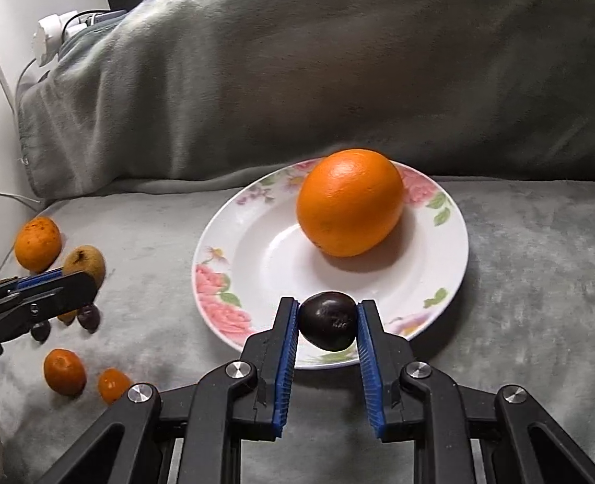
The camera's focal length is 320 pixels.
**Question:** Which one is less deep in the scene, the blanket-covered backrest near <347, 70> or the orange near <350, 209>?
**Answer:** the orange

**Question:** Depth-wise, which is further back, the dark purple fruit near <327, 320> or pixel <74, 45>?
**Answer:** pixel <74, 45>

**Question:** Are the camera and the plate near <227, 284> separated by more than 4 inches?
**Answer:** yes

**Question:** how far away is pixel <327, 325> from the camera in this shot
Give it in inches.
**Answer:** 4.4 inches

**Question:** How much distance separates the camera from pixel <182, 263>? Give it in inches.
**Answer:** 10.3 inches

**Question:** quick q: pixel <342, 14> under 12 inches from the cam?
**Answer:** yes

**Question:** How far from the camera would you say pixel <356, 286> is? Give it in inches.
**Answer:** 8.0 inches

